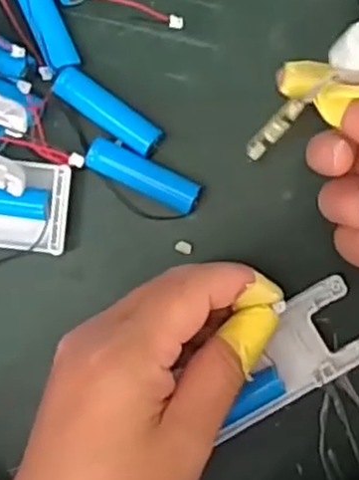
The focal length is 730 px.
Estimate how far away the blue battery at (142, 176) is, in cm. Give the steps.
Edges: (88, 149), (196, 203)
Physical size ≈ 5.3 cm
Size in the image = √((196 - 88)² + (203 - 149)²) = 121 px
Distance = focal length · physical size / size in the image = 730 · 5.3 / 121 = 32.0 cm
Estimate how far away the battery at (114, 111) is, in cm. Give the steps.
Edges: (56, 74), (154, 146)
Physical size ≈ 5.4 cm
Size in the image = √((154 - 56)² + (146 - 74)²) = 122 px
Distance = focal length · physical size / size in the image = 730 · 5.4 / 122 = 32.3 cm
